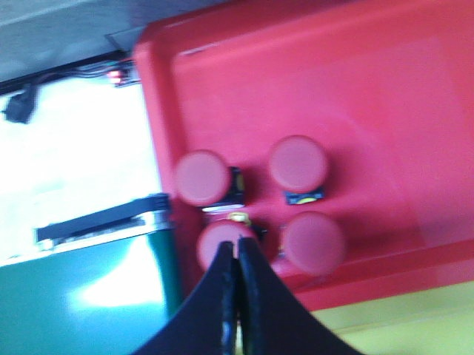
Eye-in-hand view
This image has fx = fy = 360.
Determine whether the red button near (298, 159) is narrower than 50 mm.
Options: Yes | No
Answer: Yes
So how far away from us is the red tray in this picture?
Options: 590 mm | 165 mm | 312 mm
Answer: 312 mm
